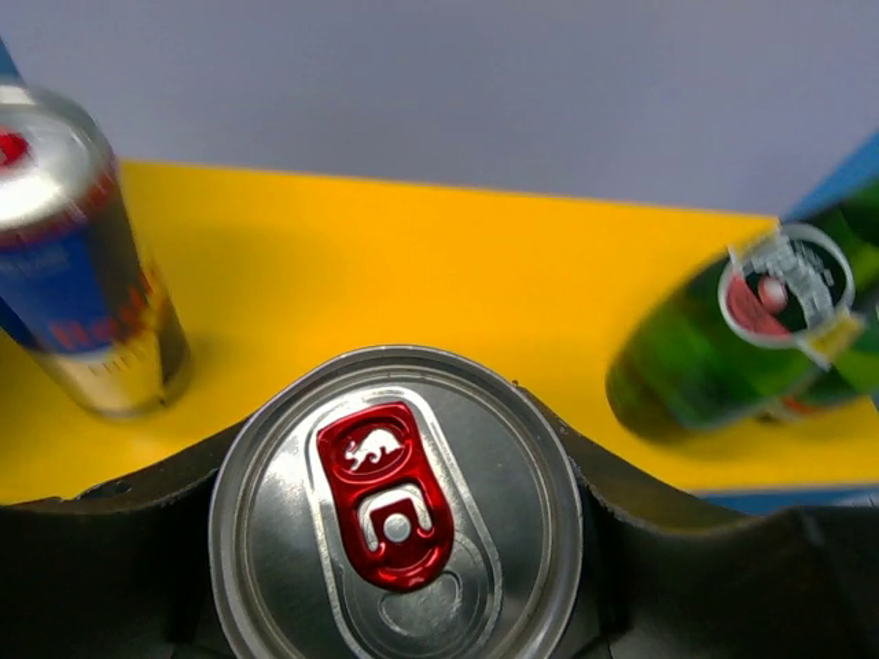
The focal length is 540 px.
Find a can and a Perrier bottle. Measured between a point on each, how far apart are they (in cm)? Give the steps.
Can: pixel (92, 315), depth ~ 17.2 cm
Perrier bottle: pixel (749, 332), depth ~ 20.7 cm
Offset in the image plane ~ 23.2 cm
Depth offset = 20.7 - 17.2 = 3.5 cm
Distance = sqrt(offset in the image plane**2 + depth offset**2) = sqrt(23.2**2 + 3.5**2) = 23.5 cm
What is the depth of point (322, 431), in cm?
8.7
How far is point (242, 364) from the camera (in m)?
0.262
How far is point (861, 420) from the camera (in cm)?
32.4
